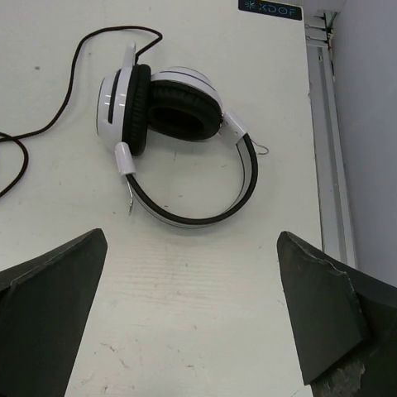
> Should the TCP slide left or right to align with the metal rail seen at (328, 149)?
right
> What forward distance along the gripper's axis separates the fingertips from the metal rail seen at (328, 149)?
27.1 centimeters
